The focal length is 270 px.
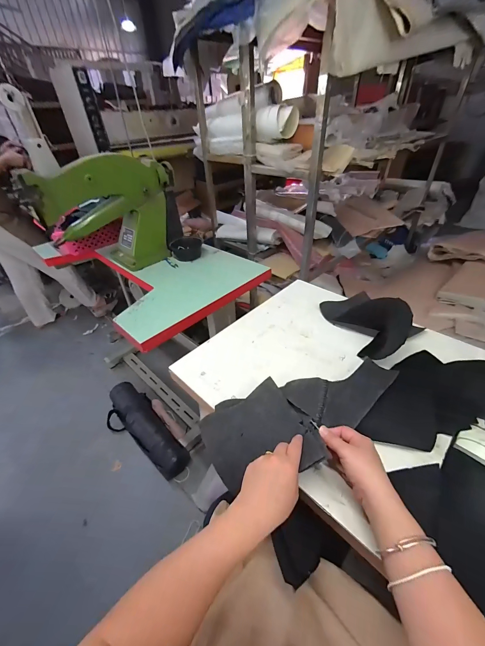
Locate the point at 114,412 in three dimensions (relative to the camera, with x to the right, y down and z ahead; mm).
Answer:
(-619, 432, 1287)

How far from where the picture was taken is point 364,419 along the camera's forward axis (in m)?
0.458

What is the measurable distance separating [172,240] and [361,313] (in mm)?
779

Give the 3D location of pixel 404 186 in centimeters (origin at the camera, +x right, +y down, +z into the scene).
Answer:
(111.0, -93.4, 181.4)

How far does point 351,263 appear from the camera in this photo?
2.079m

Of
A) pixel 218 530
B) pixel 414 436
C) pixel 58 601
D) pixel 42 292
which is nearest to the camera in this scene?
pixel 218 530

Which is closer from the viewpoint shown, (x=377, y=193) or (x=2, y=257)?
(x=2, y=257)

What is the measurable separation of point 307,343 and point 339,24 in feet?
2.582

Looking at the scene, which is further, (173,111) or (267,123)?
(173,111)

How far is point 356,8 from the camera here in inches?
25.96

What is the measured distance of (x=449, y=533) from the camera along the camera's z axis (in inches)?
14.05

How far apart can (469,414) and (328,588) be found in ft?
1.292

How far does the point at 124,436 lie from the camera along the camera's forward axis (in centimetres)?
126.0

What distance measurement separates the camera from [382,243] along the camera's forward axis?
6.983 feet

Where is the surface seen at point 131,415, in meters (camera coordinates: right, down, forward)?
(-0.495, 0.414, 1.181)

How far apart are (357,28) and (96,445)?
1713 millimetres

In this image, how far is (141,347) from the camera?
690 mm

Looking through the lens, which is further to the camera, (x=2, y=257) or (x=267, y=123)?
(x=2, y=257)

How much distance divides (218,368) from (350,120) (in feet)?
3.595

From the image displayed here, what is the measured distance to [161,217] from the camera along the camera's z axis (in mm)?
1017

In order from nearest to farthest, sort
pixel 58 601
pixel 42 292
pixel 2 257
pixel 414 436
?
pixel 414 436, pixel 58 601, pixel 2 257, pixel 42 292

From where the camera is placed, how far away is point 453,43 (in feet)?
3.335

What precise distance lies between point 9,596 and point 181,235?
1367mm
